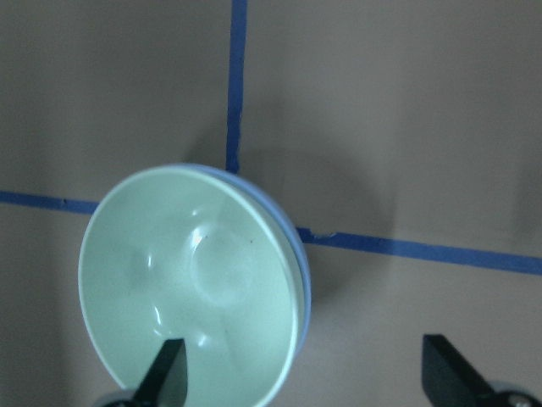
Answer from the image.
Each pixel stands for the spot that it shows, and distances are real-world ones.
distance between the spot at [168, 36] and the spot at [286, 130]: 10 centimeters
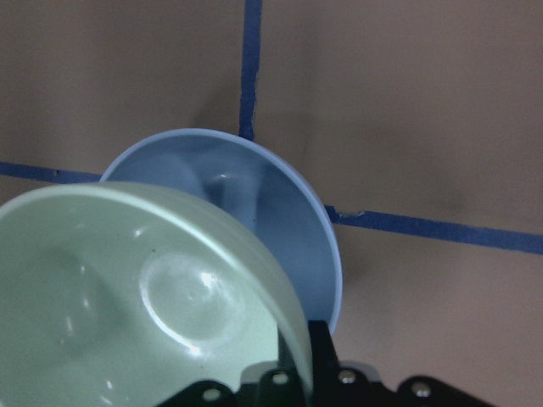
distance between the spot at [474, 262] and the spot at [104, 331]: 19 centimeters
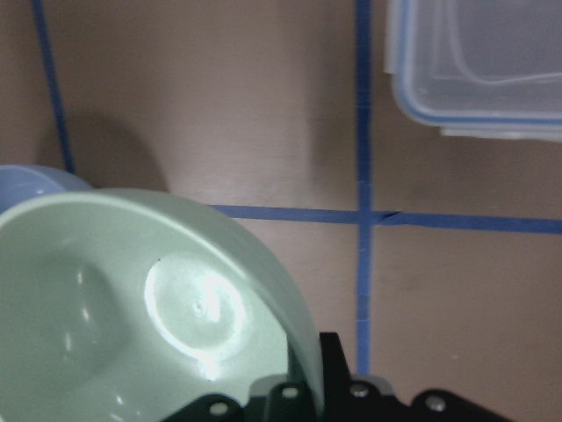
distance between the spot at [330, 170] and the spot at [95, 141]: 19 centimeters
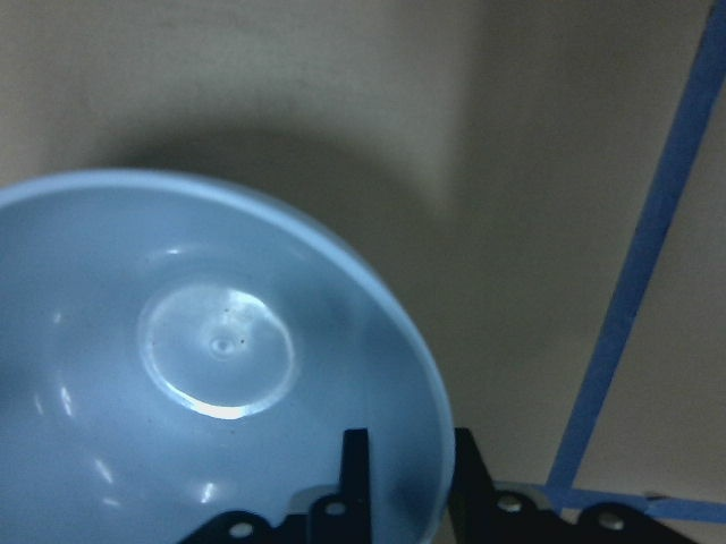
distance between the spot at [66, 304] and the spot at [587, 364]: 16 centimeters
